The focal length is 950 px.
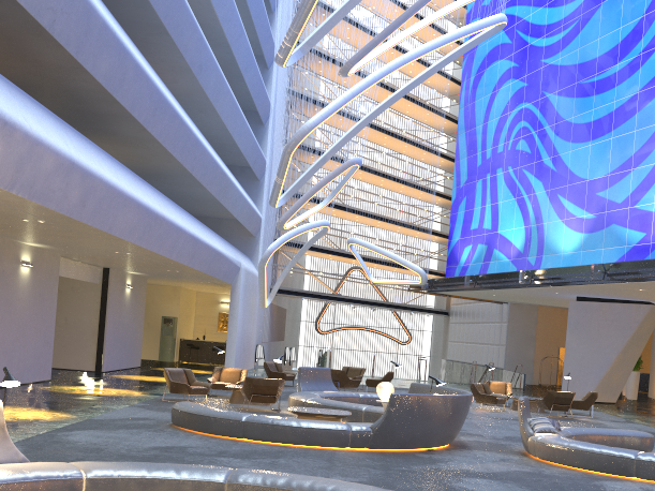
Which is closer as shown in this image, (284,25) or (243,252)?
(284,25)

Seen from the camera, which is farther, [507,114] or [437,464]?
[507,114]

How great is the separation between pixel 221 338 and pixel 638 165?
23.9m

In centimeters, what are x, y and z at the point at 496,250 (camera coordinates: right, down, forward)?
(728, 22, 4083)

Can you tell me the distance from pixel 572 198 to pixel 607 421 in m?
11.1

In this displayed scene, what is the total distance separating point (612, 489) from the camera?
42.6 ft

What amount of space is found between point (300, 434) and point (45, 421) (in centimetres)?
445

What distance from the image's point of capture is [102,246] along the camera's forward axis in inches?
867

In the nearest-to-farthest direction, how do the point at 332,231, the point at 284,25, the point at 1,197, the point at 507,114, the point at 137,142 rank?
the point at 1,197, the point at 137,142, the point at 284,25, the point at 507,114, the point at 332,231

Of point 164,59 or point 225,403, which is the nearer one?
point 225,403

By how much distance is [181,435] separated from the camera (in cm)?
1540

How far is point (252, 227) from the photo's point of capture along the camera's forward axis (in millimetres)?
41678

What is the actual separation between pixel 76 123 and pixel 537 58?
21.1 metres

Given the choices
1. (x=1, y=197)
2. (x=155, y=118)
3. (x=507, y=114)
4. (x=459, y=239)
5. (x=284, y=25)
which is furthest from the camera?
(x=459, y=239)

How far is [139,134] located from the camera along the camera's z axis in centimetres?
2574

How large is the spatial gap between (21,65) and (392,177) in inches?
1582

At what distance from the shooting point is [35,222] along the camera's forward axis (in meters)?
17.5

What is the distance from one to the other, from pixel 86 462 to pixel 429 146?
178 feet

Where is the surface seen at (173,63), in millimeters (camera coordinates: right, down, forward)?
(-4400, -5150, 27877)

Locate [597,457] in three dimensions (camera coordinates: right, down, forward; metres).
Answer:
(4.21, 3.29, 14.49)

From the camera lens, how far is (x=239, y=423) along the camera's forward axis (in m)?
15.3

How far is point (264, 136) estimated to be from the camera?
44.4 meters

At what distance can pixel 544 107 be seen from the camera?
38.2m
